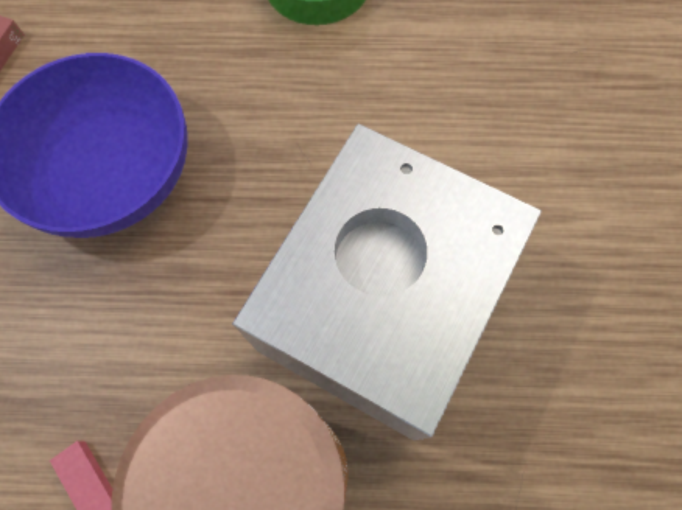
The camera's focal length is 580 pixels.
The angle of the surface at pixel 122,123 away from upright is 89 degrees.
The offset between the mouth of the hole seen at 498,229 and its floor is 4 millimetres.
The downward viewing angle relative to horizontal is 71 degrees.
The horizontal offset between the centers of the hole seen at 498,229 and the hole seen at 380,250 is 46 millimetres.
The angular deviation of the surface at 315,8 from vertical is 1 degree.
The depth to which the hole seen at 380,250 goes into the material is 14 millimetres.
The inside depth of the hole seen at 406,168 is 3 millimetres.
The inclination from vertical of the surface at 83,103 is 47 degrees.
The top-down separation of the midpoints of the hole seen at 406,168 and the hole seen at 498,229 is 43 millimetres.
